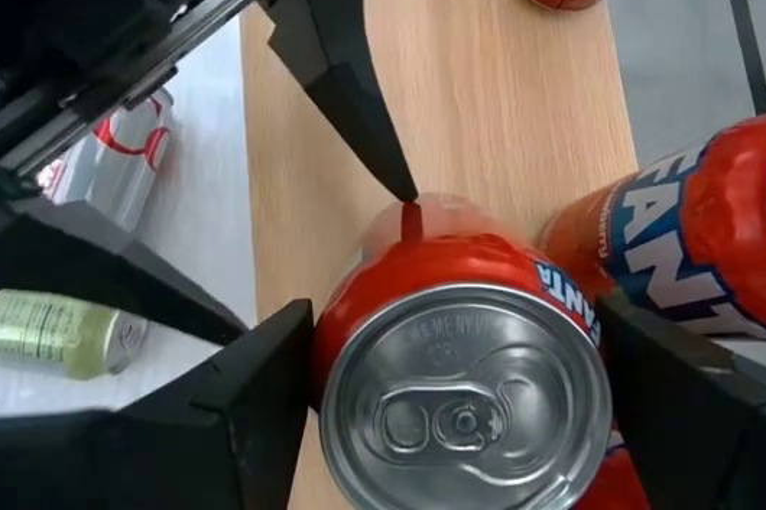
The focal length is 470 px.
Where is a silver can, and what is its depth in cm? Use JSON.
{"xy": [473, 431], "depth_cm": 8.6}
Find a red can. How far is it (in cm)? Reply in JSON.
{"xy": [726, 236], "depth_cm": 11.6}
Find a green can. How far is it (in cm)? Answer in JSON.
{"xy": [74, 337], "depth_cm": 25.5}
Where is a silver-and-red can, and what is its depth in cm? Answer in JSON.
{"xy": [103, 172], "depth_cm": 27.4}
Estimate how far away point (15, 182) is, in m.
0.114
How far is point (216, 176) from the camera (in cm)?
34.6
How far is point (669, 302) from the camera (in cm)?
13.9
